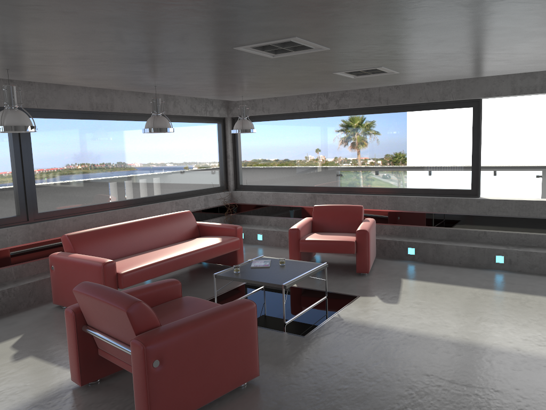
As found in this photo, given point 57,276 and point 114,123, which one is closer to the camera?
point 57,276

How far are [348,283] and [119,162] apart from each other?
4.02 metres

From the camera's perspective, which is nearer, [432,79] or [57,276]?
[57,276]

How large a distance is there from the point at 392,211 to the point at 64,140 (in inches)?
205

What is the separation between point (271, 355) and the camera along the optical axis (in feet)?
14.0

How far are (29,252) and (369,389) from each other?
4.71m

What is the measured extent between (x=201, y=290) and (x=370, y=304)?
7.30 feet

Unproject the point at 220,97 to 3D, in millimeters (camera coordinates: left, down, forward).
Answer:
(818, -1674, 7366)

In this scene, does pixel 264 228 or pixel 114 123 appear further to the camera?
pixel 264 228

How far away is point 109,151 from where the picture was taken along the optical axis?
7309 mm

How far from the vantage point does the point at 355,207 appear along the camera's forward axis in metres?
7.46

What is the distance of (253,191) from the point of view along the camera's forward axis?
31.3 feet

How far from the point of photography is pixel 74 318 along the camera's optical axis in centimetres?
367

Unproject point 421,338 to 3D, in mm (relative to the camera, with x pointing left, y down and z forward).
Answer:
(-1417, 1275, 4512)

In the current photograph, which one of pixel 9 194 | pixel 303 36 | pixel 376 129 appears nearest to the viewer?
pixel 303 36

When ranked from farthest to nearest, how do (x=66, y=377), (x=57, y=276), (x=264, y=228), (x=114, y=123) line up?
1. (x=264, y=228)
2. (x=114, y=123)
3. (x=57, y=276)
4. (x=66, y=377)

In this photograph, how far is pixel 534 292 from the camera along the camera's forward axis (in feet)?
18.8

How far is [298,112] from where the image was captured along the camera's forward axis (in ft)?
28.8

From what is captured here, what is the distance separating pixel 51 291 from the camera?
19.9 feet

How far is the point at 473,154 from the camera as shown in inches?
286

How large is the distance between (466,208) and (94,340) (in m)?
5.72

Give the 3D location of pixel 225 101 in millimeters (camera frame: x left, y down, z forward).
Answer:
(950, -2065, 9417)

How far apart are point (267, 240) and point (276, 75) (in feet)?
13.8
